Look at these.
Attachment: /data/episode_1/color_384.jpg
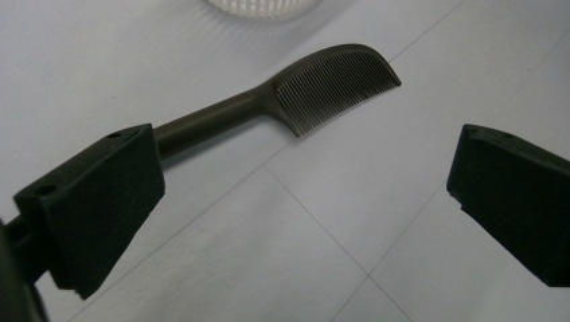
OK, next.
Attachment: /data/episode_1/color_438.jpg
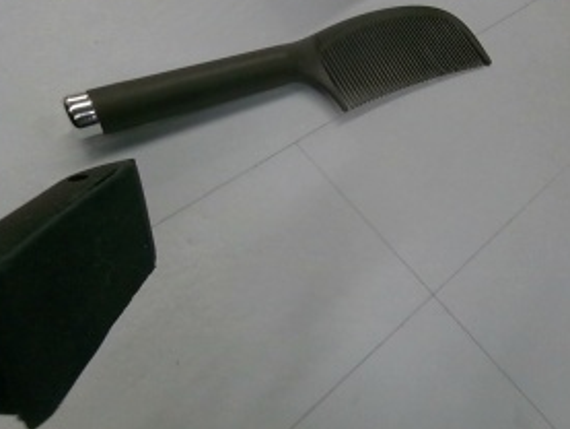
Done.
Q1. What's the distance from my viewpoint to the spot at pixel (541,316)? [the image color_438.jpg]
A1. 0.181 meters

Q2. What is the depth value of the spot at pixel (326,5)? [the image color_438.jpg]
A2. 0.252 meters

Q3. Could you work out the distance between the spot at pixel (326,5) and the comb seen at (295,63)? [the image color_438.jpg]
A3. 0.061 meters

